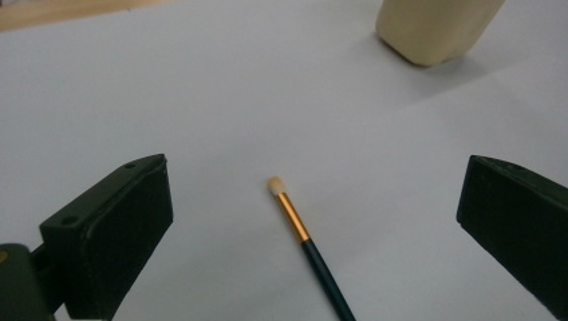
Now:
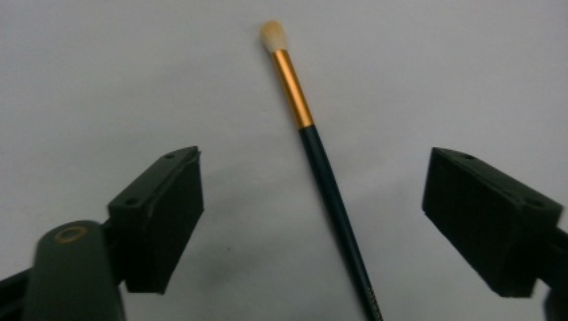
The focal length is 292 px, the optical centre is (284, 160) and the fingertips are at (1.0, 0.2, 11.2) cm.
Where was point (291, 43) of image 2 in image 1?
[288, 188]
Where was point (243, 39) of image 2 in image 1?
[256, 189]
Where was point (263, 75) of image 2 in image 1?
[271, 211]
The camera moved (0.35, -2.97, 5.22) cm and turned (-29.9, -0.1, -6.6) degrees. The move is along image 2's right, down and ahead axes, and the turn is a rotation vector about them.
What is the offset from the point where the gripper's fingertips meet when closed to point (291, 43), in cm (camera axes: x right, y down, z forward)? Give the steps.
In image 1: (288, 188)
Lens distortion: small, but the parallax is too slight for a reliable depth
Depth ~ 13.6 cm
Right of the camera = (x - centre x) * depth / focal length = (291 - 284) * 13.6 / 292 = 0.3 cm
Down from the camera = (y - centre y) * depth / focal length = (43 - 160) * 13.6 / 292 = -5.4 cm
From the fingertips = (right, down, depth) - fingertips = (0.3, -5.4, 13.6) - (1.0, 0.2, 11.2) = (-0.7, -5.6, 2.4) cm
If I closed now, would that point be between the fingertips? no
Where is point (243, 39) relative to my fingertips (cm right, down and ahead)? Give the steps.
In image 1: (256, 189)
Lens distortion: small
Corrected for the turn = (256, 189) rotated by (29.9, 0.1, 6.6) degrees = (260, 25)
Parallax in x = 260 - 243 = 17 px
Pixels from centre = 260 - 284 = -24 px
Depth = (focal length * move right - pixels from centre * move ahead) / parallax = (292 * 0.35 - (-24) * 5.22) / 17 = (102.2 - (-125.28)) / 17 = 227.48 / 17 = 13.4 cm
Right of the camera = (x - centre x) * depth / focal length = (243 - 284) * 13.4 / 292 = -1.9 cm
Down from the camera = (y - centre y) * depth / focal length = (39 - 160) * 13.4 / 292 = -5.6 cm
From the fingertips = (right, down, depth) - fingertips = (-1.9, -5.6, 13.4) - (1.0, 0.2, 11.2) = (-2.9, -5.8, 2.2) cm
If I closed now, would that point be between the fingertips? no
